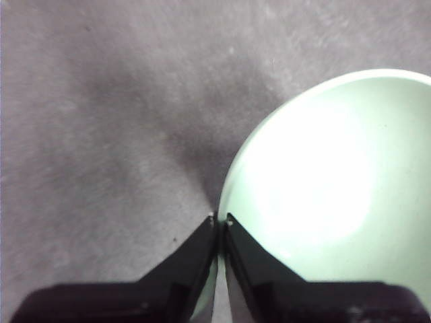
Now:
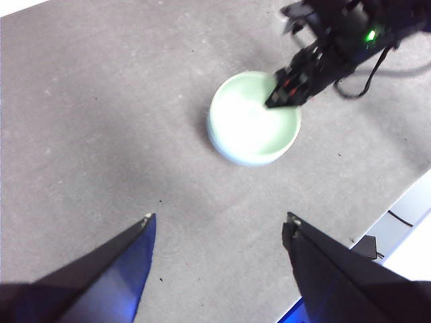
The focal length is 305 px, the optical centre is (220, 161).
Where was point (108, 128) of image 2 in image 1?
[101, 89]
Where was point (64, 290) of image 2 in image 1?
on the gripper
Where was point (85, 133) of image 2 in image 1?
[60, 92]
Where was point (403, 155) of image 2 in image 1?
out of view
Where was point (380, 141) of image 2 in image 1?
out of view
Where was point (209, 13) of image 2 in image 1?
out of view
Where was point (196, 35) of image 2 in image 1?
out of view
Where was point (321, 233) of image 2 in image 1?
on the gripper
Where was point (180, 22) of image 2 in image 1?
out of view
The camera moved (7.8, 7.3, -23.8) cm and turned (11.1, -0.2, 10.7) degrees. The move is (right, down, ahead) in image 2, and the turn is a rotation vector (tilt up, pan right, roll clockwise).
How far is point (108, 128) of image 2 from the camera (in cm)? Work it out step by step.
In image 1: (101, 89)
Lens distortion: small
Without the rotation = (101, 89) rotated by (-11.1, 0.2, -10.7) degrees = (99, 172)
Disparity in y = 172 − 128 = 44 px
Pixels from centre = 172 − 161 = 11 px
Depth = (focal length × move down − pixels from centre × move ahead) ÷ disparity = (305 × 7.3 − 11 × (-23.8)) ÷ 44 = (2226.5 − (-261.8)) ÷ 44 = 2488.3 ÷ 44 = 56.6 cm
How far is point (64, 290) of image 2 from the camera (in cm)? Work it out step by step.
In image 1: it moves with the camera, so can't triangulate
Estimated depth ≈ 6.8 cm
